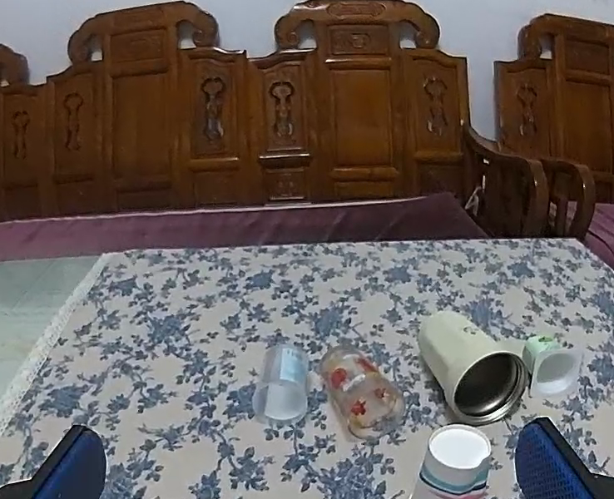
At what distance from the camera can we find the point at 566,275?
841mm

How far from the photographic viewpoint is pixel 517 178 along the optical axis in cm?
116.3

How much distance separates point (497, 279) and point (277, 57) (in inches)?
41.67

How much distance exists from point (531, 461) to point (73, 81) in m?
1.794

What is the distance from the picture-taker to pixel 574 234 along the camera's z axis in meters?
1.091

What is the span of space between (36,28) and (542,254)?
5.694ft

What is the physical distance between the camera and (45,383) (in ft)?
1.935

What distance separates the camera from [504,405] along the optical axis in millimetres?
517

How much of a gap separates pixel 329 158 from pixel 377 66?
0.336m

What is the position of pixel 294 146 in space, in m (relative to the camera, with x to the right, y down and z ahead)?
(-0.041, -0.325, 1.595)

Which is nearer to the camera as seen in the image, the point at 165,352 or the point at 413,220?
the point at 165,352

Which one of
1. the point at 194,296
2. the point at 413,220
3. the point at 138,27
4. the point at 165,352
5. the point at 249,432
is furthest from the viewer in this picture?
the point at 138,27

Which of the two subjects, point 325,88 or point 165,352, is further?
point 325,88

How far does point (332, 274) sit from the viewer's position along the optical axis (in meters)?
0.867

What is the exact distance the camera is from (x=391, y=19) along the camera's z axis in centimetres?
150.7

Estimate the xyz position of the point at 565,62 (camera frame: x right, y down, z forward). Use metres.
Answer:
(0.882, -0.656, 1.520)

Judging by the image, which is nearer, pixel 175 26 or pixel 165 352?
pixel 165 352

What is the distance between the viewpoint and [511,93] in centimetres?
156.4

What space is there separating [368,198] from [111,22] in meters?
1.043

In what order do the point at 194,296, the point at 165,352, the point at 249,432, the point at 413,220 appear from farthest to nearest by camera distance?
the point at 413,220
the point at 194,296
the point at 165,352
the point at 249,432

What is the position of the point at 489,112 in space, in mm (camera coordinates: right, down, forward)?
(620, -474, 1630)

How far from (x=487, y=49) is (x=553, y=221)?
28.80 inches

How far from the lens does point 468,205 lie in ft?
4.786
